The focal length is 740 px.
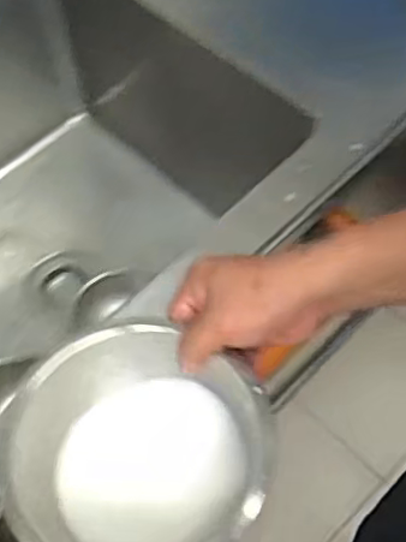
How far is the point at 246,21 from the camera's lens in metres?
0.890

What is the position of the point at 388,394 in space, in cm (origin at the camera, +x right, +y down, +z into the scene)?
(35.7, 23.7, 141.3)

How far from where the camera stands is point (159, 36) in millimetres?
1173

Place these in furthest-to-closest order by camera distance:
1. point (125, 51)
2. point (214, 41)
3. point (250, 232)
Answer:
point (125, 51) → point (214, 41) → point (250, 232)

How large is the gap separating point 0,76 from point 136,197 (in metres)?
0.275

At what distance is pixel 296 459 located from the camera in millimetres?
1405

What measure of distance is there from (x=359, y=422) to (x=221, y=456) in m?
0.949

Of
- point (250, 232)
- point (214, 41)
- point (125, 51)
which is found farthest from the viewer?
point (125, 51)

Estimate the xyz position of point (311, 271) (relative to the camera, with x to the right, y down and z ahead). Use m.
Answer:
(0.071, 0.000, 0.480)

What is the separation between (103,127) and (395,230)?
2.822 ft

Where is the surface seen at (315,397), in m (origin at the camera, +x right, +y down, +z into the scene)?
(0.215, 0.240, 1.408)

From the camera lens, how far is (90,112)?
123.8cm

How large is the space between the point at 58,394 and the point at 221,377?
0.390ft

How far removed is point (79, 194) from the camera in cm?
117.2

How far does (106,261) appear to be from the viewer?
45.05 inches

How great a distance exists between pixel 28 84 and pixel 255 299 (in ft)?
2.596

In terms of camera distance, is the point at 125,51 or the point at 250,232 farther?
the point at 125,51

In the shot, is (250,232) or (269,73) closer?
(250,232)

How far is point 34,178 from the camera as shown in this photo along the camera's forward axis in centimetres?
116.0

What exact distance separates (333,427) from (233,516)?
3.096 feet

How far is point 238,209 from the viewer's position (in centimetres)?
73.6

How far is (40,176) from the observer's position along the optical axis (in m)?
1.162
